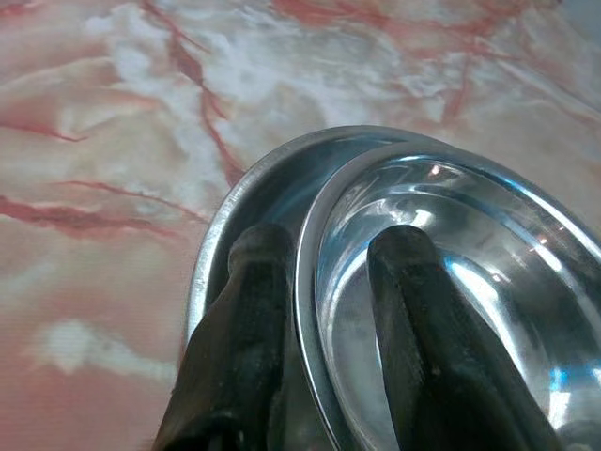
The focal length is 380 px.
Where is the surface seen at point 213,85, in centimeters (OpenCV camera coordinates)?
(-5.1, -7.7, 21.4)

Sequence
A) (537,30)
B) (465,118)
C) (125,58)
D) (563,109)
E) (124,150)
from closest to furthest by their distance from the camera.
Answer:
(124,150) → (125,58) → (465,118) → (563,109) → (537,30)

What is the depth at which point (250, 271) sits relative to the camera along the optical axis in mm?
78

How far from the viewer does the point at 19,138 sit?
0.515 feet

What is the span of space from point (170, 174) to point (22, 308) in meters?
0.076

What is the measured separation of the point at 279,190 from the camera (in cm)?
15.5

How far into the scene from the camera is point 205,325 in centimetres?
6.7

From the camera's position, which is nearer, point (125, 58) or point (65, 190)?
point (65, 190)

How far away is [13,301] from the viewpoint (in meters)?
0.123

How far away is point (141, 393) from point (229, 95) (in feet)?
0.515

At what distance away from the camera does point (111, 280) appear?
0.446 ft

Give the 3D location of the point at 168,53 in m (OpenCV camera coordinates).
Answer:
(-0.078, -0.098, 0.218)

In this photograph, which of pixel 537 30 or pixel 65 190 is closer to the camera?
pixel 65 190

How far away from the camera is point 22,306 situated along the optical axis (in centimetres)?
12.3

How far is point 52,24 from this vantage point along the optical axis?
202 millimetres

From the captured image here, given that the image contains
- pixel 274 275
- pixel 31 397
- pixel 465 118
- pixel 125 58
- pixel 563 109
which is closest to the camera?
pixel 274 275

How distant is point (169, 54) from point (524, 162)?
24.9 centimetres

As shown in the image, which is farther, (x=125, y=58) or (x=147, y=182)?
(x=125, y=58)

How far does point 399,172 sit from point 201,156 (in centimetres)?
9.4

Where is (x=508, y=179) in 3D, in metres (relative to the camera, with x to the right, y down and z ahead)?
(0.083, -0.018, 0.156)

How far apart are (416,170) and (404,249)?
67 mm

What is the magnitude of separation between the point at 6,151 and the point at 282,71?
0.154 metres

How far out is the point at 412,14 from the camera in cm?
36.8
